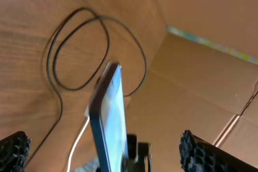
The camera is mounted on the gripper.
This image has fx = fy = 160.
(1) Across and up/down, how far is the phone near (108, 113) from where the TCP is pointing (cm)? Answer in JSON. Positive means right and up.
Solution: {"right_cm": 0.2, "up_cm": 0.8}
(2) How far ahead of the fingertips, along the gripper's axis, is the phone near (108, 113) (cm)? Answer in JSON.
Solution: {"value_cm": 1.6}
